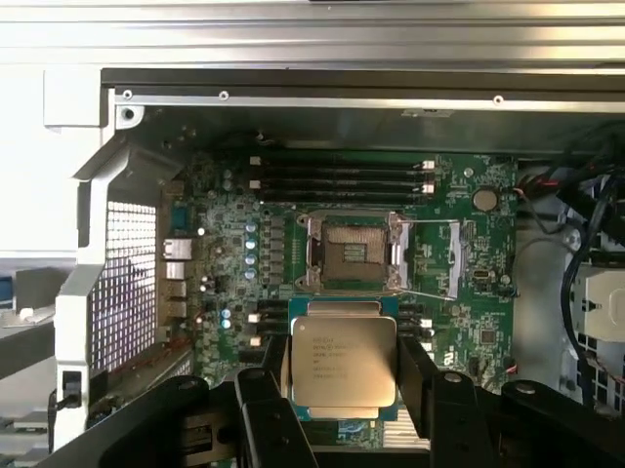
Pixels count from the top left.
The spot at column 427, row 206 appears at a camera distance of 349 mm.
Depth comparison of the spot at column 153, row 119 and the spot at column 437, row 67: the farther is the spot at column 437, row 67.
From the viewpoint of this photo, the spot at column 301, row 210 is 349 mm away.
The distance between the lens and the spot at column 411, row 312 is 346 mm.
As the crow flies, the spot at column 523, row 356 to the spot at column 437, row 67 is 282 mm.
